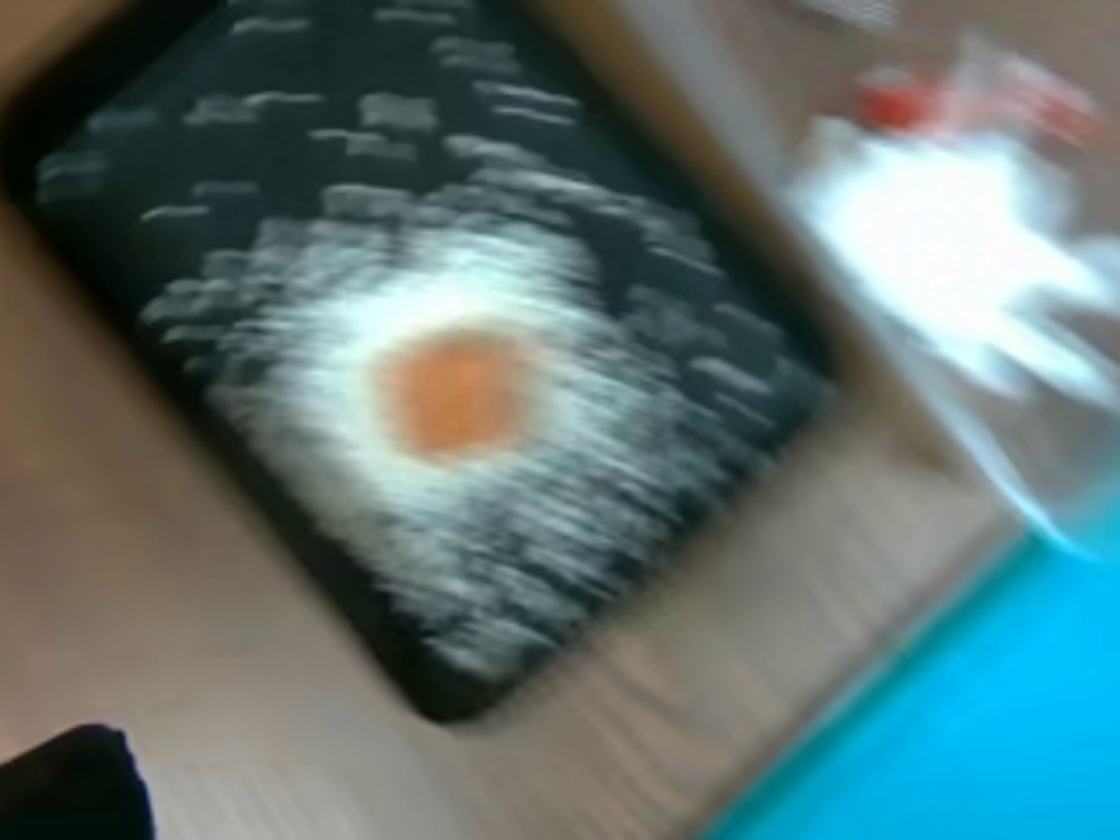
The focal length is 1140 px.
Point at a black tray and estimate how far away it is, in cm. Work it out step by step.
Location: (337, 1)
Endpoints: (206, 439), (615, 99)
Span in the image = √((615 - 206)² + (439 - 99)²) = 532 px
True span ≈ 19.1 cm
Distance from the camera = focal length × true span / span in the image = 1140 × 19.1 / 532 = 40.9 cm
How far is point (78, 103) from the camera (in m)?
0.41
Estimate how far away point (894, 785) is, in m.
0.40
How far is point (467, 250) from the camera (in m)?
0.41
